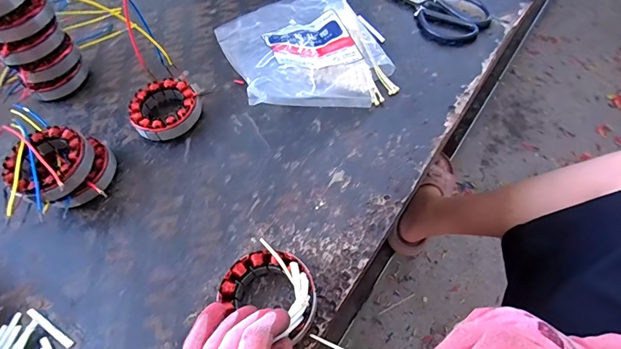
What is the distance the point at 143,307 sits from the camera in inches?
14.44

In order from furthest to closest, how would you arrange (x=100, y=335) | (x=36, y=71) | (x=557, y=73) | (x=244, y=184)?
(x=557, y=73), (x=36, y=71), (x=244, y=184), (x=100, y=335)

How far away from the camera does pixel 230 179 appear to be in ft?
1.43

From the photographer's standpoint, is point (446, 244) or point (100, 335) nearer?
point (100, 335)

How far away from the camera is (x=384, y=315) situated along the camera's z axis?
0.88m

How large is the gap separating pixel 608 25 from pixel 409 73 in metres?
1.20

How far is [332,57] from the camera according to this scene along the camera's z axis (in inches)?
19.58

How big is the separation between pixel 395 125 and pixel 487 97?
2.079ft

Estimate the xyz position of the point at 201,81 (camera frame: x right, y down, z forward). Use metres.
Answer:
(-0.156, -0.133, 0.527)

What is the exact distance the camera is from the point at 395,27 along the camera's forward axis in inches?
21.58

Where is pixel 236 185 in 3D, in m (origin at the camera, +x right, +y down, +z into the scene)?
(-0.086, 0.012, 0.431)

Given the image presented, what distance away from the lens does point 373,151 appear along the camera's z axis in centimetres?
44.2

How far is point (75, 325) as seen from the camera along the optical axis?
36.2 centimetres

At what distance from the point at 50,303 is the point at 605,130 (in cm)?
130.0

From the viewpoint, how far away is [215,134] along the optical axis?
476mm

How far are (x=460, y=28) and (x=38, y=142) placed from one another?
55.6 centimetres

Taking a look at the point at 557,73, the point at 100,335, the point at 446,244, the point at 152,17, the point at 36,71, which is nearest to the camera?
the point at 100,335

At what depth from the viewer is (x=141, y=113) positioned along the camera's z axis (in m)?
0.47

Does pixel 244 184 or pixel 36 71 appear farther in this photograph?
pixel 36 71

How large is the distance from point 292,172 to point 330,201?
5.7 cm

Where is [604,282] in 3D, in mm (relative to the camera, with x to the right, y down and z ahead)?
(315, 116, 410)

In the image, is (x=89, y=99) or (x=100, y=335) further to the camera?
(x=89, y=99)

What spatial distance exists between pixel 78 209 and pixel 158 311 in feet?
0.55
